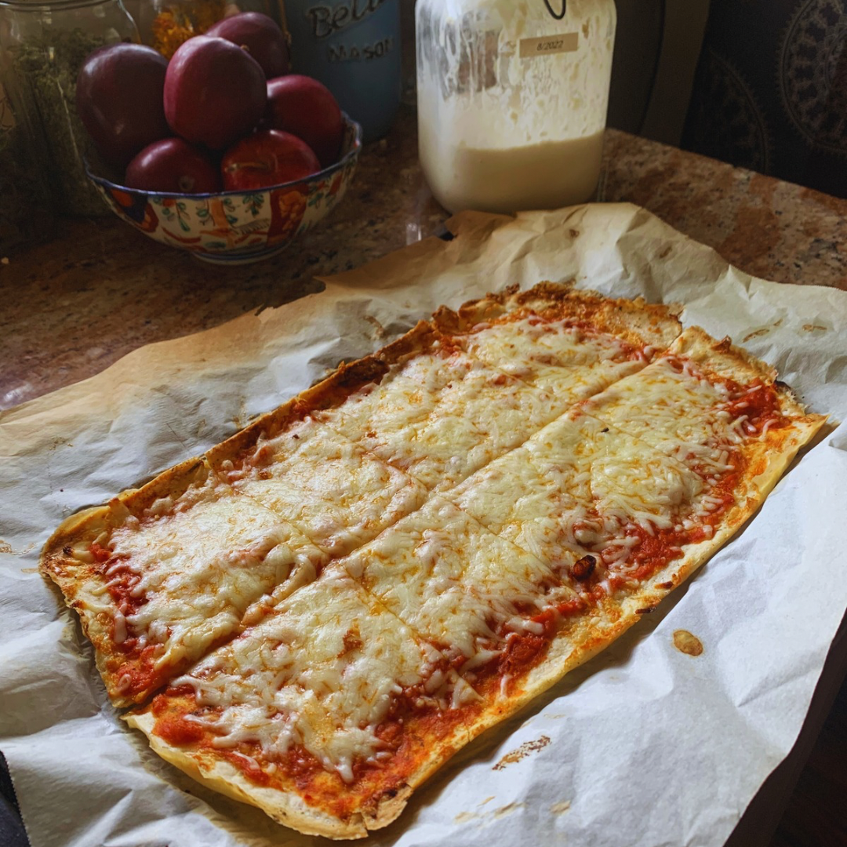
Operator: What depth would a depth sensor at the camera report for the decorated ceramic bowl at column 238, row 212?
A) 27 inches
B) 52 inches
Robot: A
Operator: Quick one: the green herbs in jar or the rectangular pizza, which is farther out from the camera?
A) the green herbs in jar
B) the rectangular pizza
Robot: A
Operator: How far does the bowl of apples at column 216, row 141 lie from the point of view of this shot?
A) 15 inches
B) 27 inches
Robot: B
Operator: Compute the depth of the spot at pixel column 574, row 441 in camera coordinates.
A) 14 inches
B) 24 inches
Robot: B
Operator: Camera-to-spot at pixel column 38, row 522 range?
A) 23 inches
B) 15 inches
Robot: A
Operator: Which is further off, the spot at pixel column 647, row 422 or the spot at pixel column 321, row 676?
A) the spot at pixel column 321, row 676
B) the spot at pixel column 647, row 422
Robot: B
